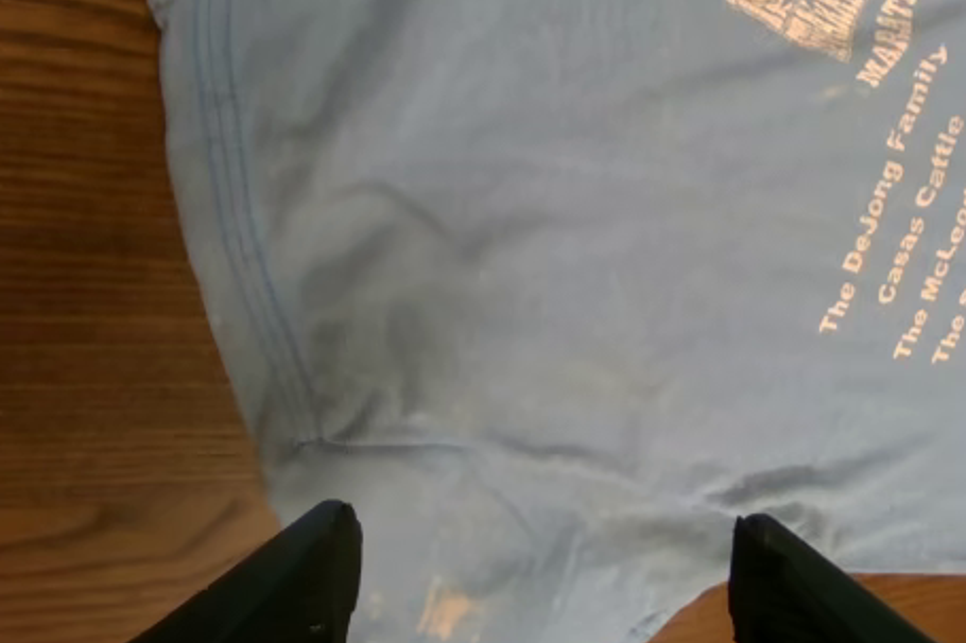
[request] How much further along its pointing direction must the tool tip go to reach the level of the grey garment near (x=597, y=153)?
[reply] 0.151 m
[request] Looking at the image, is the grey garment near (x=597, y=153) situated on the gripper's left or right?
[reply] right
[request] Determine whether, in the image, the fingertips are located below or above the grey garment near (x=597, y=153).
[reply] below
